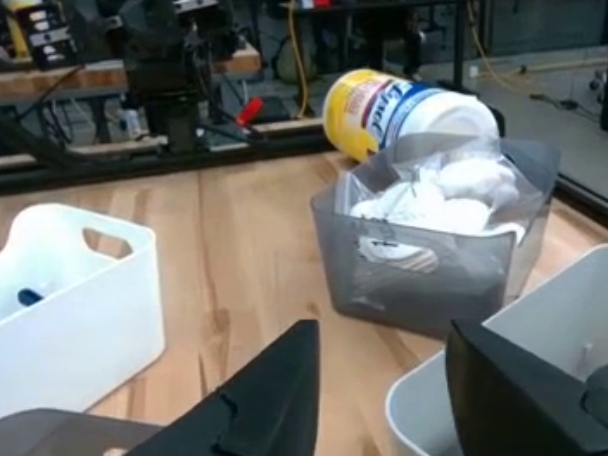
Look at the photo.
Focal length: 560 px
Of the two, point (x=596, y=23) and point (x=346, y=392), which is closest to the camera? Answer in a sentence.
The nearer one is point (x=346, y=392).

Tell me the distance between point (x=443, y=215) and point (x=596, y=23). Tell me briefly.
Straight line: 502.8 cm.

distance from camera to point (x=282, y=289)? Tell me briefly.
Depth: 44.6 cm.

Quick one: point (x=443, y=215) or the smoky bin at pixel (x=439, y=266), which is farther out from the camera? Answer in a sentence.
Point (x=443, y=215) is farther.

how far away is point (x=83, y=147) from the camera in this shot
Answer in a sentence.
Point (x=83, y=147) sits about 77.9 cm away.

Pick the nearer of point (x=64, y=342) and point (x=519, y=339). Tell me briefly.
Point (x=519, y=339), it seems.

Kindly provide the distance between the smoky bin at pixel (x=439, y=266) and point (x=64, y=342). Tell me briefly.
21.7 cm

